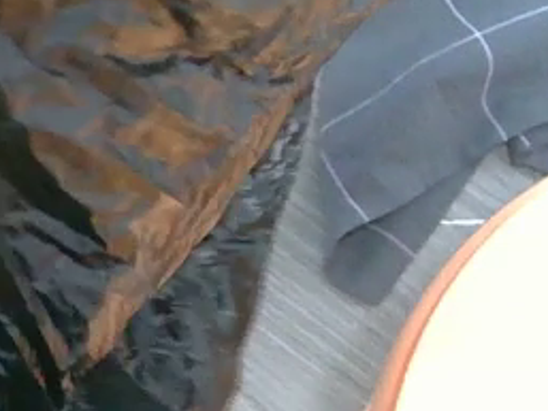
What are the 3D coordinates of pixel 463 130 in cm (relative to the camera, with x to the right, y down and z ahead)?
(9.5, -3.9, 52.8)

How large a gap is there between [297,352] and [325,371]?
1.7 cm

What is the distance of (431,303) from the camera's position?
0.882 ft

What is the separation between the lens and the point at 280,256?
516mm

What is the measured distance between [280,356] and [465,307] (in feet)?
0.767

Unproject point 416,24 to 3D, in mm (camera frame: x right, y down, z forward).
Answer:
(73, -99, 538)

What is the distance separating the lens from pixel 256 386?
494mm

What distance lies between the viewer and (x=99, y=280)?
0.100m

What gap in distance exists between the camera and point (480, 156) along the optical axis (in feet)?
1.743

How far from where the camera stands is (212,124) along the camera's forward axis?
0.334 ft

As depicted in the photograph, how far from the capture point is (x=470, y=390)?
28.5 cm

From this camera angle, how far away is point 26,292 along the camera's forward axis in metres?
0.096

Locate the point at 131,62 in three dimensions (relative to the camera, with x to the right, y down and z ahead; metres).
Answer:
(-0.014, -0.014, 0.092)

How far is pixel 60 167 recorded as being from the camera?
9.2cm
